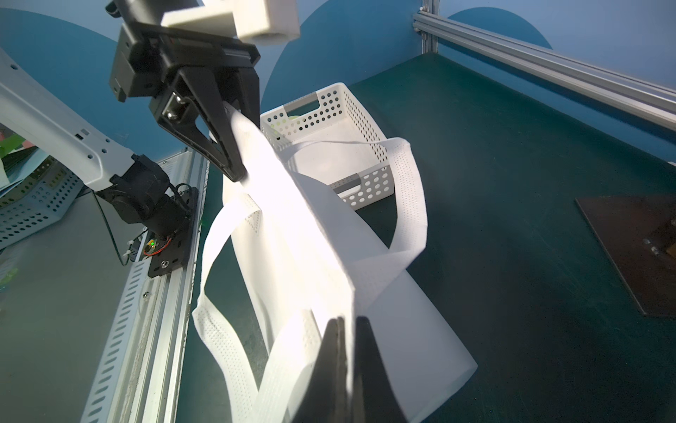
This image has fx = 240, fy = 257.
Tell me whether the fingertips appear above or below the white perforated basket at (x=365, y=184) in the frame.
Below.

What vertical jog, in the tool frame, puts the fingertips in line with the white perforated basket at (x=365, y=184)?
Down by 2.1 in.

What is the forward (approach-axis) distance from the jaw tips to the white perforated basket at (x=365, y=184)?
About 10.7 in.

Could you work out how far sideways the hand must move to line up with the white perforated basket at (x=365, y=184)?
Right by 1.4 in.

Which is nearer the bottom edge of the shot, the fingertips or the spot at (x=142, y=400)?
The spot at (x=142, y=400).

